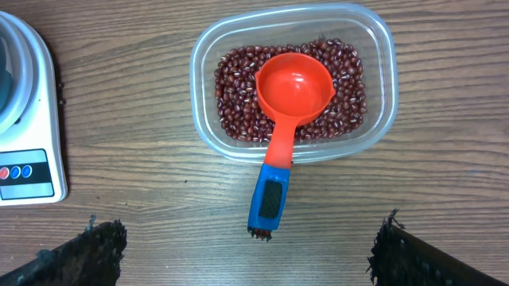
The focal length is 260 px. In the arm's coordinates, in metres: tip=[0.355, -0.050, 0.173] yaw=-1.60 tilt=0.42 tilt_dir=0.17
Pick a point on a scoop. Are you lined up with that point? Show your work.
Scoop: pixel (294, 79)
Spot straight below the gripper: (264, 189)
Error right in the picture ≈ 0.023 m
Error up in the picture ≈ 0.089 m
Picture right, in the arm's axes = (cos(yaw), sin(yaw)) = (cos(-1.60), sin(-1.60)) = (-0.029, -1.000)
Picture up, in the arm's axes = (-sin(yaw), cos(yaw)) = (1.000, -0.029)
Move = error right × picture right + error up × picture up = 0.023 × (-0.029, -1.000) + 0.089 × (1.000, -0.029) = (0.088, -0.026) m
Goal = tip + move = (0.355, -0.050) + (0.088, -0.026) = (0.443, -0.076) m
Length of the move = √(0.088² + (-0.026)²) = 0.092 m
Lined up (within 0.02 m)? 0.092 ≥ 0.02, so no
